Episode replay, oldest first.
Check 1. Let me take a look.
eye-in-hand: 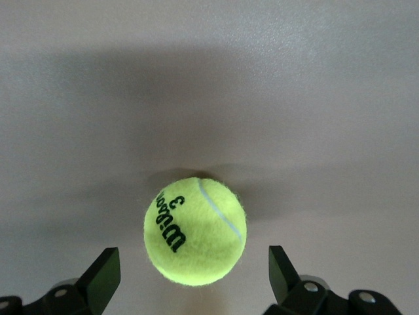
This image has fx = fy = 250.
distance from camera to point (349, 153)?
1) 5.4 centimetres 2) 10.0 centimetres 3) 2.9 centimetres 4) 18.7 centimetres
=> 4
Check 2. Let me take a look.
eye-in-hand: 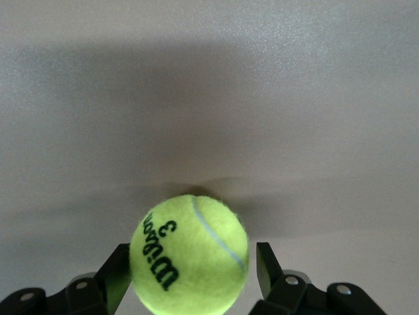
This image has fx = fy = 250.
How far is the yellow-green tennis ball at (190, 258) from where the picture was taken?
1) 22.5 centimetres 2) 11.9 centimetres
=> 2
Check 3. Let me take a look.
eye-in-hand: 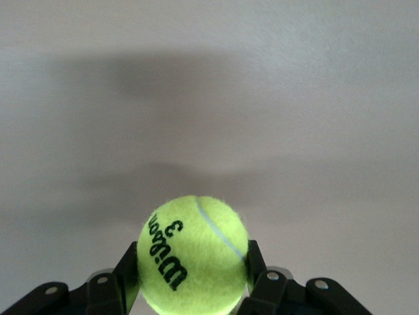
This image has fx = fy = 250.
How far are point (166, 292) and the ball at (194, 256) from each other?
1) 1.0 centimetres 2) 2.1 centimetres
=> 2
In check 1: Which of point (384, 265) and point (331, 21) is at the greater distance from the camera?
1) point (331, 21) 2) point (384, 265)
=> 2
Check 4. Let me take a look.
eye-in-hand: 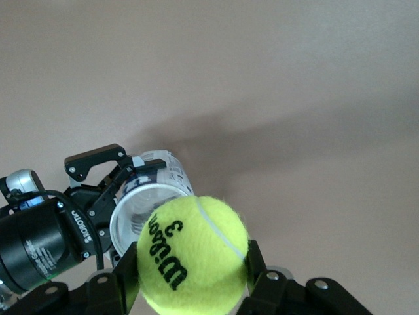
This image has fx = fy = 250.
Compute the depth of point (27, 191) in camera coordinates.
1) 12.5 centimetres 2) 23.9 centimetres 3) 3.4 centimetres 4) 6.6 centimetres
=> 2
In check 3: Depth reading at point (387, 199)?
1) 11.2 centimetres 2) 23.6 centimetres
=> 2
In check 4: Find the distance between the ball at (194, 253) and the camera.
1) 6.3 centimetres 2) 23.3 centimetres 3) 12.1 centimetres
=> 3
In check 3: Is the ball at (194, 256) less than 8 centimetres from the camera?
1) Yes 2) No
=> 2
